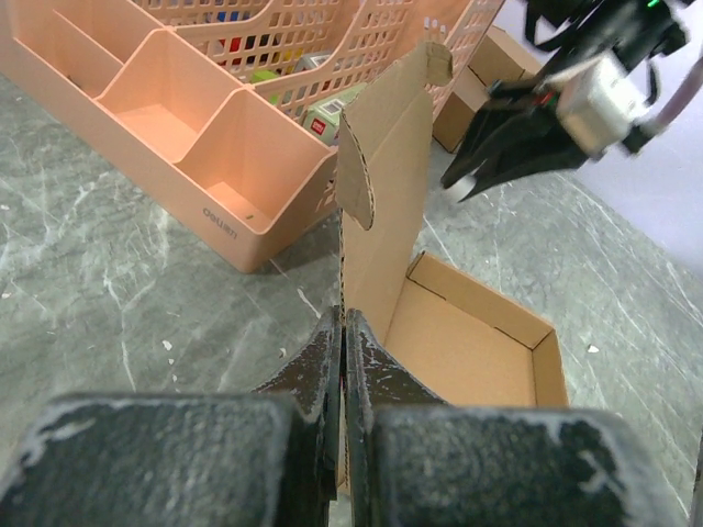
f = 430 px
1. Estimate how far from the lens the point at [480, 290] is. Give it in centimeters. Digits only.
36.0
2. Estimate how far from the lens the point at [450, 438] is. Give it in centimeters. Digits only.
3.5
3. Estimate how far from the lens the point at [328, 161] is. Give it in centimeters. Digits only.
29.9
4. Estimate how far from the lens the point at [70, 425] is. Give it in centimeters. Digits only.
3.5
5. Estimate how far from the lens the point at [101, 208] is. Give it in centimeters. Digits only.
30.0
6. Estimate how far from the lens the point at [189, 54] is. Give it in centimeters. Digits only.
31.6
